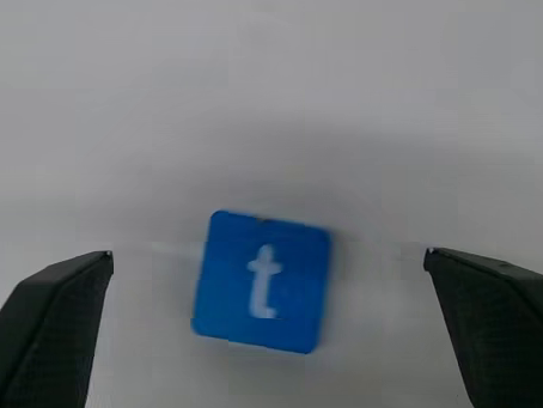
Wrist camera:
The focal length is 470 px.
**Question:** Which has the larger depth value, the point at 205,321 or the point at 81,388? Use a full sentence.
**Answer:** Of the two, the point at 205,321 and the point at 81,388, the farther is the point at 205,321.

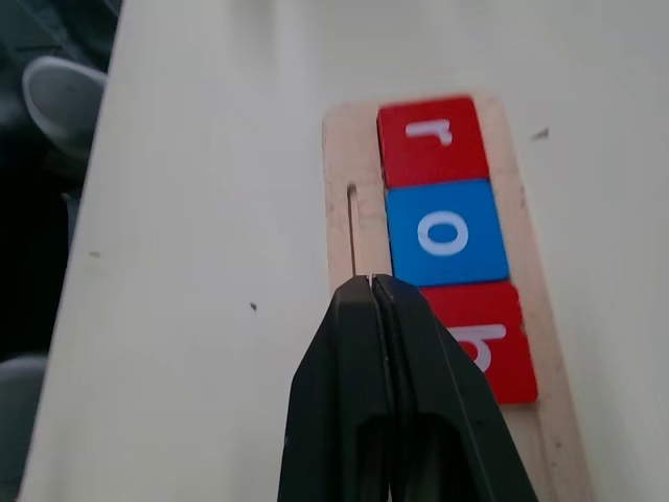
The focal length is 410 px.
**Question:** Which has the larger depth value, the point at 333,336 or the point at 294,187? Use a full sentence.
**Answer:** Of the two, the point at 333,336 and the point at 294,187, the farther is the point at 294,187.

